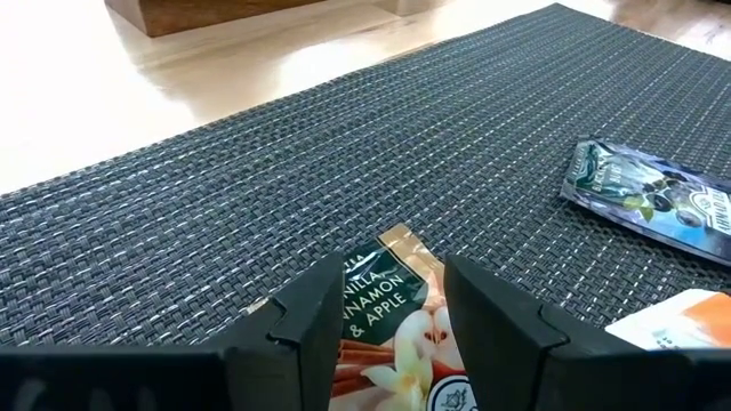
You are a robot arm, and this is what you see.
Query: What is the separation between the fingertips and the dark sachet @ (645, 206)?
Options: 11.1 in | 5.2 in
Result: 5.2 in
